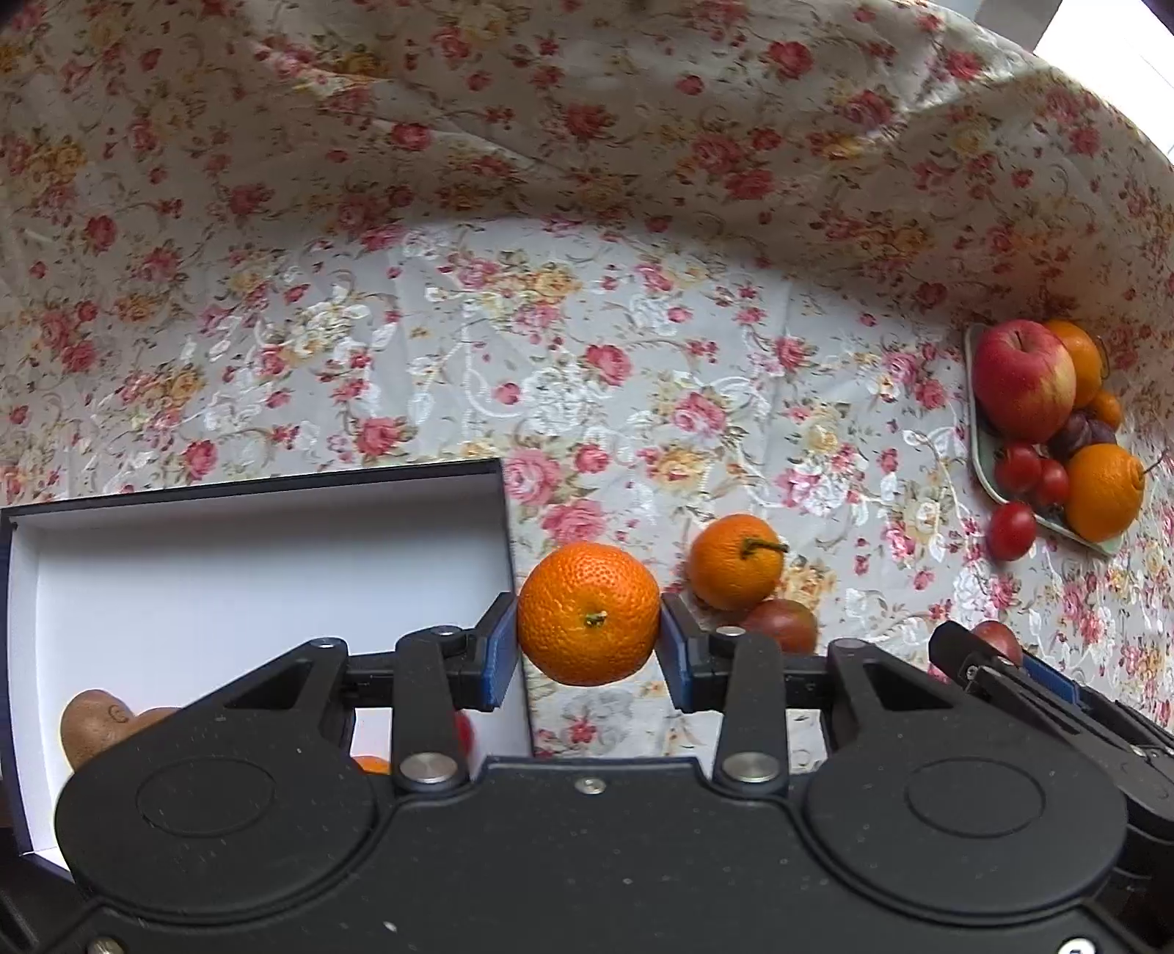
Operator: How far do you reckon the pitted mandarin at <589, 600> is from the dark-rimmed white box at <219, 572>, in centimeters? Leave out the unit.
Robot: 20.4
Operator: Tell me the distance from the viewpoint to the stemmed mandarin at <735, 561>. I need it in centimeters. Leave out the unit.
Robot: 22.0
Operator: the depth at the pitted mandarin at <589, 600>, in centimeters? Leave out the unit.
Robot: 12.9
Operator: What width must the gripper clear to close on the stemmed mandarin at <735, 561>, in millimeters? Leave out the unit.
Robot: 45
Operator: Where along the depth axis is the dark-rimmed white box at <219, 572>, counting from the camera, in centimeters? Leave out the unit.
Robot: 22.0
